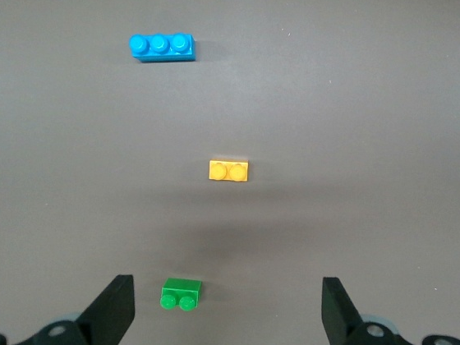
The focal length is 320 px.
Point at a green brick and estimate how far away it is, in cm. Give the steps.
Position in the image: (181, 294)
Edges: (161, 292), (200, 296)
Size in pixels = √((200 − 161)² + (296 − 292)²) = 39 px
Real size ≈ 6.8 cm
Distance from the camera = focal length × real size ÷ size in pixels = 320 × 6.8 ÷ 39 = 55.8 cm
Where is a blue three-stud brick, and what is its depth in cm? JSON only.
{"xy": [162, 46], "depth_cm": 48.6}
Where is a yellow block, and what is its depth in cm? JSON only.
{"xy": [229, 169], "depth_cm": 52.2}
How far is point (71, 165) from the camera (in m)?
0.554
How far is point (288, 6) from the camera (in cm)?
52.5
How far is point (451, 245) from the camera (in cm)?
58.2
